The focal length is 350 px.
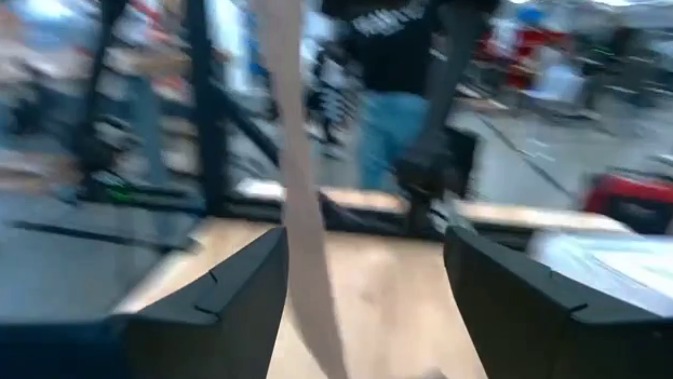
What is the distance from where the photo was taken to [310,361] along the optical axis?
355 millimetres

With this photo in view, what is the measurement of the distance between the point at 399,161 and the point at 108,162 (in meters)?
0.524

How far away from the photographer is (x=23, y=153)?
1725mm

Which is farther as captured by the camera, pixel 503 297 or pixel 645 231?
pixel 645 231

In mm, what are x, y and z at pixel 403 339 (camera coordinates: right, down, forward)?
(74, 167, 388)

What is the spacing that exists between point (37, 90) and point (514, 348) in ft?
8.795

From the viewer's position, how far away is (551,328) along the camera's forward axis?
0.062 m

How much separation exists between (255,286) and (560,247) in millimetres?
292

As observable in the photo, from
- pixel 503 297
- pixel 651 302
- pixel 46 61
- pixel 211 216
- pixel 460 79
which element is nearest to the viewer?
pixel 503 297

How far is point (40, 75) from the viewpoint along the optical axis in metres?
1.946

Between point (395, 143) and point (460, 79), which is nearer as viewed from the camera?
point (460, 79)

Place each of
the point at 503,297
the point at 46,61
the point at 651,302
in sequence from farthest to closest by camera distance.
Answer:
1. the point at 46,61
2. the point at 651,302
3. the point at 503,297

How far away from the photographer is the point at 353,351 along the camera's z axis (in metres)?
0.369

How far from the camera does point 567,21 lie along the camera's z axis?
12.696 ft

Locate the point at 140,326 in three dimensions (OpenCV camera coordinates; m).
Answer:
(-0.021, 0.015, 0.037)

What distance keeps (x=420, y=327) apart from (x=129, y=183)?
0.598 metres

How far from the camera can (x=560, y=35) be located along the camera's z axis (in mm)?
3942

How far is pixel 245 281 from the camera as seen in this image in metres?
0.069

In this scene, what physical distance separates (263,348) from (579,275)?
0.267 metres

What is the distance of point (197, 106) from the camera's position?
546mm

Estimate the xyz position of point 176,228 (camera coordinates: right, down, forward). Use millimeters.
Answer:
(-271, 66, 587)

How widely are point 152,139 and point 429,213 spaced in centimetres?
111.7

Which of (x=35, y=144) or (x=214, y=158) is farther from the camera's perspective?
(x=35, y=144)
